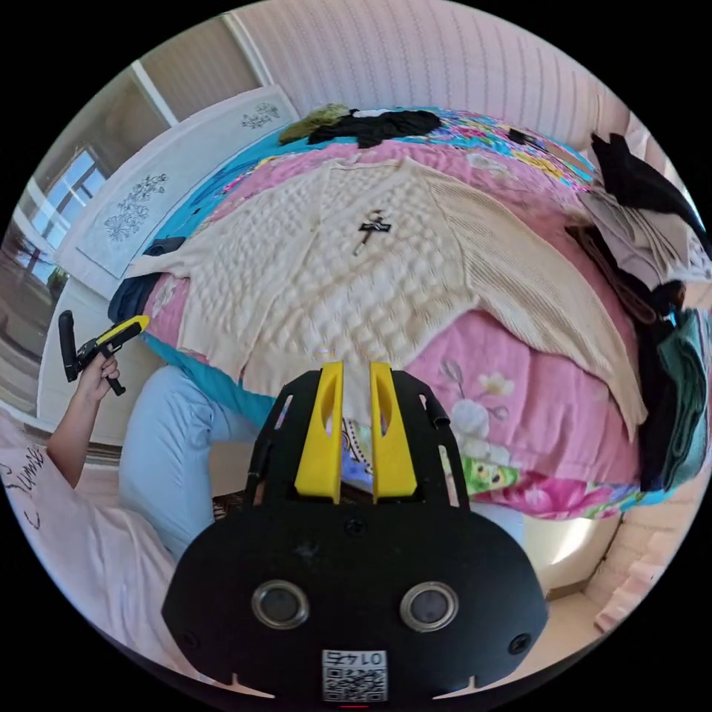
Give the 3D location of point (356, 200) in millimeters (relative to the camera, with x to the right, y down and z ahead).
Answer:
(-4, -353, 368)

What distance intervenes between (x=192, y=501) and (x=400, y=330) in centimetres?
44.6

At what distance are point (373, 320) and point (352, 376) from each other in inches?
2.88

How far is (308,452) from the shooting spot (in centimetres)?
6.9

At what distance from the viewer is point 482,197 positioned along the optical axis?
0.29m

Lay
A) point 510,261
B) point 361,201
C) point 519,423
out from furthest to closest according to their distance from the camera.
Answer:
point 361,201, point 510,261, point 519,423

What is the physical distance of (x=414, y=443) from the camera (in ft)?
0.24

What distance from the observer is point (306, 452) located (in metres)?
0.07

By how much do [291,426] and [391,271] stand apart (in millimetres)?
259

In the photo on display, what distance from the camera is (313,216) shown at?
1.177ft

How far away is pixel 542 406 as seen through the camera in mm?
189

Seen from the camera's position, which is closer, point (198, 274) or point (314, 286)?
point (314, 286)

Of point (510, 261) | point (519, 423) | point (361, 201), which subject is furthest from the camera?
point (361, 201)

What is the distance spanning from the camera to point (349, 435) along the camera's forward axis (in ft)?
0.78

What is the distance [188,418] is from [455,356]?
491 mm

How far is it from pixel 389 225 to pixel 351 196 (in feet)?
0.56

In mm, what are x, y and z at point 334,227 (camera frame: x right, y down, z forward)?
(-43, -254, 336)

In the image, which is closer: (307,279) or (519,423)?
(519,423)

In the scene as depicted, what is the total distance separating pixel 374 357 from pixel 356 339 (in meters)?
0.03

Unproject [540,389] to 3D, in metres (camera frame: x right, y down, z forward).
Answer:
(0.222, 0.030, 0.195)

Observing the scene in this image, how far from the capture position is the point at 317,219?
1.156ft

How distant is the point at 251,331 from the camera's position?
0.29 m

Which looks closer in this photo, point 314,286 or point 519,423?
point 519,423
